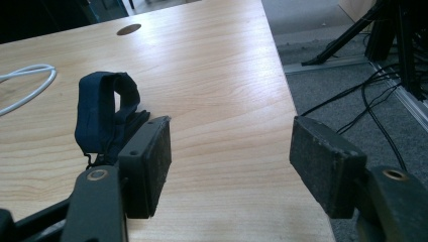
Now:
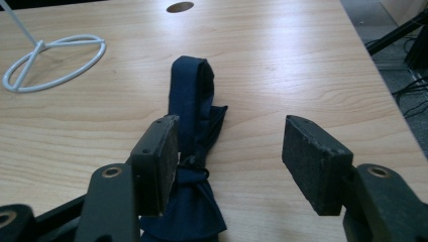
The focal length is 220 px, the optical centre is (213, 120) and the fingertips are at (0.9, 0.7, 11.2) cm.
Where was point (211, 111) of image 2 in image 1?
[128, 116]
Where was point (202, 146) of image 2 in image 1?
[119, 146]
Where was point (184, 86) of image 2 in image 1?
[90, 96]
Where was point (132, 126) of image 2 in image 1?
[68, 140]
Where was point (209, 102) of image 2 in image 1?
[132, 108]
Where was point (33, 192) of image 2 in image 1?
out of view
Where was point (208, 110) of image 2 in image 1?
[126, 115]
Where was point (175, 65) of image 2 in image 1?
[82, 80]
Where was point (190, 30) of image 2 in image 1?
[133, 49]
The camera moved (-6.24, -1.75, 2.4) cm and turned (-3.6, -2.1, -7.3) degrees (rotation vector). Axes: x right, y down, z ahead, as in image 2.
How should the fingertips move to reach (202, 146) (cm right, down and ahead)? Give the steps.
Same point in image 1: (119, 146)
Lens distortion: small
Corrected for the turn = (119, 146) rotated by (3.6, 2.1, 7.3) degrees = (127, 120)
Shift in x = 127 - 202 = -75 px
Pixels from centre = 127 - 213 = -86 px
Depth = (focal length * move right - pixels from centre * move ahead) / shift = (220 * (-6.24) - (-86) * 2.4) / (-75) = (-1372.8 - (-206.4)) / (-75) = -1166.4 / (-75) = 15.6 cm
Right of the camera = (x - centre x) * depth / focal length = (202 - 213) * 15.6 / 220 = -0.8 cm
Down from the camera = (y - centre y) * depth / focal length = (146 - 120) * 15.6 / 220 = 1.8 cm
From the fingertips = (right, down, depth) - fingertips = (-0.8, 1.8, 15.6) - (0.9, 0.7, 11.2) = (-1.7, 1.1, 4.4) cm
Would the fingertips close on that exact spot? no
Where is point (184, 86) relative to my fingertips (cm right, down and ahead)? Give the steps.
Same point in image 1: (90, 96)
Lens distortion: small
Corrected for the turn = (90, 96) rotated by (3.6, 2.1, 7.3) degrees = (104, 68)
Shift in x = 104 - 184 = -80 px
Pixels from centre = 104 - 213 = -109 px
Depth = (focal length * move right - pixels from centre * move ahead) / shift = (220 * (-6.24) - (-109) * 2.4) / (-80) = (-1372.8 - (-261.6)) / (-80) = -1111.2 / (-80) = 13.9 cm
Right of the camera = (x - centre x) * depth / focal length = (184 - 213) * 13.9 / 220 = -1.8 cm
Down from the camera = (y - centre y) * depth / focal length = (86 - 120) * 13.9 / 220 = -2.1 cm
From the fingertips = (right, down, depth) - fingertips = (-1.8, -2.1, 13.9) - (0.9, 0.7, 11.2) = (-2.7, -2.8, 2.7) cm
Would the fingertips close on that exact spot? no
